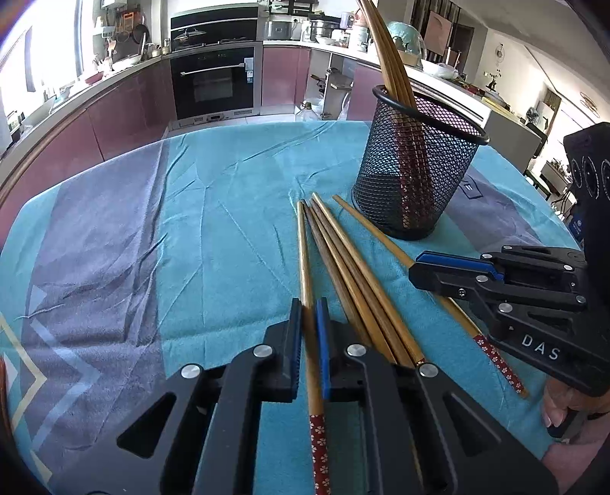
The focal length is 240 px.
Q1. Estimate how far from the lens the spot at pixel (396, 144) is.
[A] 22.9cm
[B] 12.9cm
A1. B

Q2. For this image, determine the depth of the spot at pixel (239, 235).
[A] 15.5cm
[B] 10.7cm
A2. A

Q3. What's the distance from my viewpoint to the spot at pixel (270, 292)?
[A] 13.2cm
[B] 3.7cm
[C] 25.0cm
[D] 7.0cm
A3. A

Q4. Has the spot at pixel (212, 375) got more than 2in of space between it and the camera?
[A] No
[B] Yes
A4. B

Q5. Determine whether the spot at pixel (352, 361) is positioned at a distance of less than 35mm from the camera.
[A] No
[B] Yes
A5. A

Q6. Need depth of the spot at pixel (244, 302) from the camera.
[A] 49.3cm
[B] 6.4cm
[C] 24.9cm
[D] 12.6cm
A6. D

